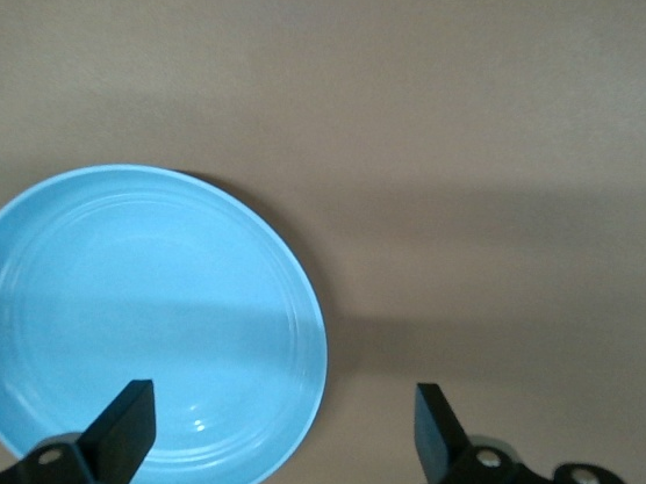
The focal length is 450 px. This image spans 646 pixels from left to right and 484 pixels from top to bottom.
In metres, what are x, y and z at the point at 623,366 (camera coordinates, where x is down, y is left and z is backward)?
(0.072, -0.175, -0.263)

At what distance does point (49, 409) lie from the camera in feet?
0.867

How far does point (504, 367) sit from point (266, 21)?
23.2 centimetres

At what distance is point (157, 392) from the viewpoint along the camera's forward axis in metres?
0.264

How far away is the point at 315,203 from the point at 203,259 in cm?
6.8

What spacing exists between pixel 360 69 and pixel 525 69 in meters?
0.084

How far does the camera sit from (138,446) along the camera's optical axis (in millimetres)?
137

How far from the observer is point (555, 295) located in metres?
0.254

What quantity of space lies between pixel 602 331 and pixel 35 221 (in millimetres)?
319

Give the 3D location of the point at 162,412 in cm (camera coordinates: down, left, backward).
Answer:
(10.1, 9.5, -26.7)

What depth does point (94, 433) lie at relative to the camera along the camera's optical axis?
0.116 metres

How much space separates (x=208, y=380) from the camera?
262 mm

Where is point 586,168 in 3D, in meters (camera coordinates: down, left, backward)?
(-0.039, -0.140, -0.237)

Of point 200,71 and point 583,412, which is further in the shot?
point 583,412

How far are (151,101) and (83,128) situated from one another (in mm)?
41

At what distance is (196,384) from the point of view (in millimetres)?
263

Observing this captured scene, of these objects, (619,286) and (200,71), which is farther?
(619,286)

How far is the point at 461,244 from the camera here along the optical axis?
24.8cm

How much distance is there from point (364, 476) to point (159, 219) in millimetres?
200

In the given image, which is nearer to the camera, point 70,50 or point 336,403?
point 70,50

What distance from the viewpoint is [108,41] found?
226mm
